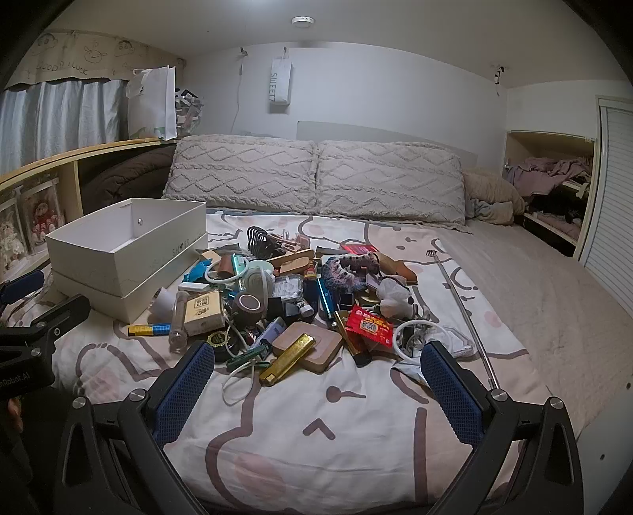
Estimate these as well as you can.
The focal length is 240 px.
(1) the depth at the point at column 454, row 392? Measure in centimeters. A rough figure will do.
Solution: About 7cm.
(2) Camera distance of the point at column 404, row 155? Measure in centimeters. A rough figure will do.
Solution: About 94cm.
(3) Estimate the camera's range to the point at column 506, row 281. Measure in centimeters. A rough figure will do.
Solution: About 49cm.
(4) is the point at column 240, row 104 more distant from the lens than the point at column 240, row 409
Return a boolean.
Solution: True
